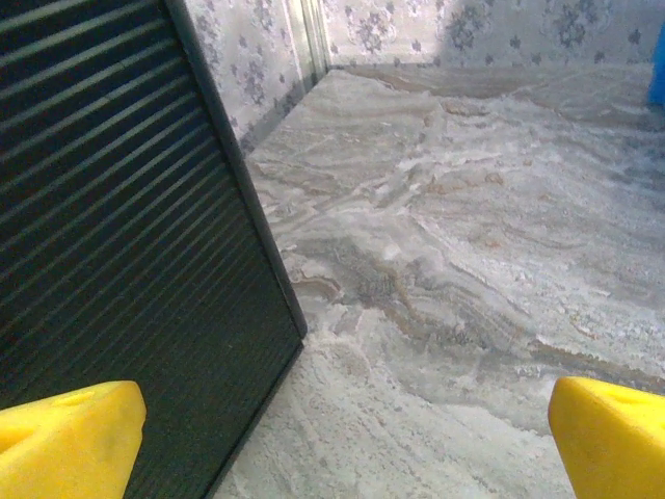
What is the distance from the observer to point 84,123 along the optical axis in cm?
9.7

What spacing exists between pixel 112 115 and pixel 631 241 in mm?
280

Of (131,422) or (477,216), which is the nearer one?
(131,422)

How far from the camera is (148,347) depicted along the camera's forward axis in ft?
0.420

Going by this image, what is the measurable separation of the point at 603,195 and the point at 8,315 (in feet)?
1.069

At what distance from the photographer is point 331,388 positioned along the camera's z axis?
21.3 centimetres

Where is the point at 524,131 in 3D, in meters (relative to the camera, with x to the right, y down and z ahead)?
(0.164, -0.104, 0.357)

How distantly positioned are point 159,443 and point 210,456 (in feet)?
0.108

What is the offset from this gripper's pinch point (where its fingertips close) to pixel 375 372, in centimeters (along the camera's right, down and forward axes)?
(1.9, 3.0, 12.2)

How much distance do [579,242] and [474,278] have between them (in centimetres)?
7.2

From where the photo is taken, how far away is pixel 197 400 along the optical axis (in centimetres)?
15.4

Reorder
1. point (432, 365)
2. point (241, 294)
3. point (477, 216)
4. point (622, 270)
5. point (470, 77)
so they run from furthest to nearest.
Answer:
point (470, 77)
point (477, 216)
point (622, 270)
point (432, 365)
point (241, 294)

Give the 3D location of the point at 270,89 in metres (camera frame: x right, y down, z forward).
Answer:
(-0.083, -0.199, 0.506)

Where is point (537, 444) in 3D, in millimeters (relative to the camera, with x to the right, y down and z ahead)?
(88, 85, 177)

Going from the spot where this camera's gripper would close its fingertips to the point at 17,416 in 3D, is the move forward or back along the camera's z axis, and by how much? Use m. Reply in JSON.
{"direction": "back", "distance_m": 0.019}

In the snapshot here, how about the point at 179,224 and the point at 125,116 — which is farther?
the point at 179,224

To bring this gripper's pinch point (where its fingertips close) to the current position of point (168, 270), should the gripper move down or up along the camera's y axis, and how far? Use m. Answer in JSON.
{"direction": "up", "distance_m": 0.028}

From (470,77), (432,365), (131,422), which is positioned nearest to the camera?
(131,422)

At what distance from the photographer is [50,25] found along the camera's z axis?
8.8 cm

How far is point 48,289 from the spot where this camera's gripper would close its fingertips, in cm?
7.5

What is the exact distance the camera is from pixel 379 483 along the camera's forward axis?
0.176 metres

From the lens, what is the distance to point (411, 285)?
0.254 meters

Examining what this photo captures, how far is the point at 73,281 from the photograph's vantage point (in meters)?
0.102

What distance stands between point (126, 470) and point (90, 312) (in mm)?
42

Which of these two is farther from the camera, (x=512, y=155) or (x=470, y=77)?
(x=470, y=77)

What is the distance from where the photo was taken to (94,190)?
0.102m

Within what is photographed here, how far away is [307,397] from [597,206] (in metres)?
0.230
